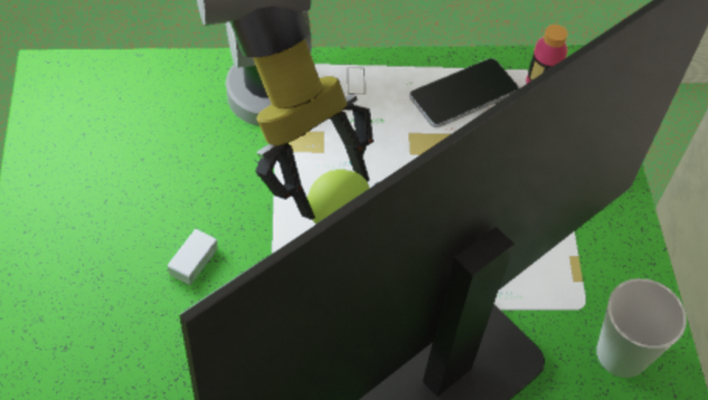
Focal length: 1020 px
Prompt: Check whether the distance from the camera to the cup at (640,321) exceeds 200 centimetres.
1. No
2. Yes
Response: 1

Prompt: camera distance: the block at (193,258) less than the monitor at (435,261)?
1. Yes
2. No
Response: 2

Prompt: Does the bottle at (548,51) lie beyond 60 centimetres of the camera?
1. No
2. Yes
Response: 2

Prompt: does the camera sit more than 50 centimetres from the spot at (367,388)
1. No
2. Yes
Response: 2

